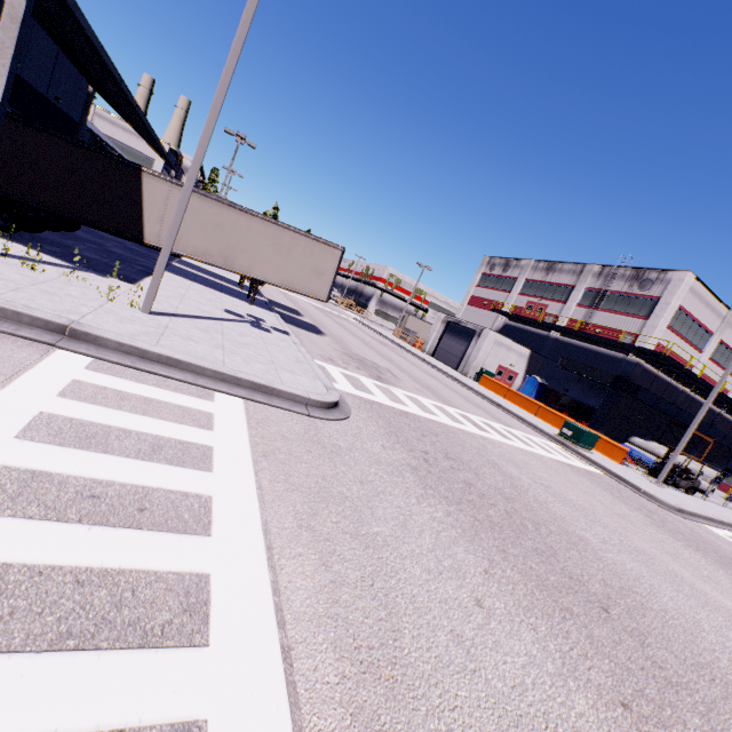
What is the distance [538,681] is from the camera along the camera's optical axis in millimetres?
3510

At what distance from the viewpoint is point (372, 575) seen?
153 inches

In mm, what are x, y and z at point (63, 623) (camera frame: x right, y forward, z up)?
(-1886, 2281, -1608)

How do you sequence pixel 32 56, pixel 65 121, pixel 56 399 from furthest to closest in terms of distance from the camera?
1. pixel 65 121
2. pixel 32 56
3. pixel 56 399

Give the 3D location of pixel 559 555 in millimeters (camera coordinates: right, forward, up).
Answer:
(3412, 6441, -3331)

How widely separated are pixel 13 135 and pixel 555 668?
65.9ft

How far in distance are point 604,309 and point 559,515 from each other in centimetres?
3154

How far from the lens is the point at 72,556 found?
270 centimetres

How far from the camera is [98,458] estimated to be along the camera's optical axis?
3783 mm

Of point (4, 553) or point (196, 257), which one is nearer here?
point (4, 553)

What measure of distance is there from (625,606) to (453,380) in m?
22.9

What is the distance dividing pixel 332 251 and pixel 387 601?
53.5ft

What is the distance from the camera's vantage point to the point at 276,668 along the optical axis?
8.46 feet

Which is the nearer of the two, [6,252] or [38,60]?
[6,252]

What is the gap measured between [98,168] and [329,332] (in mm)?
13399

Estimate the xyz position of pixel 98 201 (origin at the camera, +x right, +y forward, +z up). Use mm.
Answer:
(-10256, 14055, 6303)

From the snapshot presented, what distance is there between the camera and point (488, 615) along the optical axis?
4.09m

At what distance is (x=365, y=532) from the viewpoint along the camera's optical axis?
180 inches

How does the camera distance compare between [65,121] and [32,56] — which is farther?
[65,121]

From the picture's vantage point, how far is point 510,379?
36.5 m

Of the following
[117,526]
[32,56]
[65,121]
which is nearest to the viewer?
[117,526]

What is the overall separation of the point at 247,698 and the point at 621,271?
4052 centimetres

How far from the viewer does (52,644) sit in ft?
7.09
